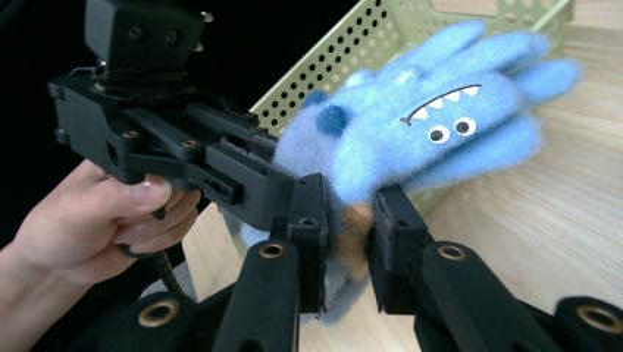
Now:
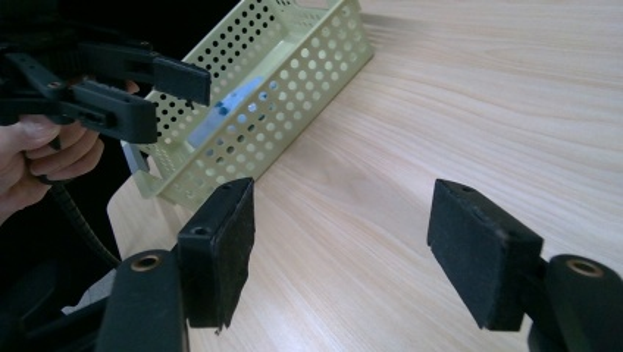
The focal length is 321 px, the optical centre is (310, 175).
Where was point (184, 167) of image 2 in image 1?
hidden
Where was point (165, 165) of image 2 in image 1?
hidden
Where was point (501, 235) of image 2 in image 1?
on the gripper
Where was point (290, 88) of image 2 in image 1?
hidden
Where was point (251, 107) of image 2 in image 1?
hidden
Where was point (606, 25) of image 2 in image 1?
out of view
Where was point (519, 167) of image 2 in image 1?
out of view
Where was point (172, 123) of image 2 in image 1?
hidden
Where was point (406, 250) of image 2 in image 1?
out of view
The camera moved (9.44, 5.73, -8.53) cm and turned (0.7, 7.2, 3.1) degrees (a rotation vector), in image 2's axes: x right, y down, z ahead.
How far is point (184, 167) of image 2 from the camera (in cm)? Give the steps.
Match in image 1: hidden, so can't triangulate
Depth ≈ 29.2 cm
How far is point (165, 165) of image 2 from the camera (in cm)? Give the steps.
Match in image 1: hidden, so can't triangulate
Depth ≈ 40.9 cm
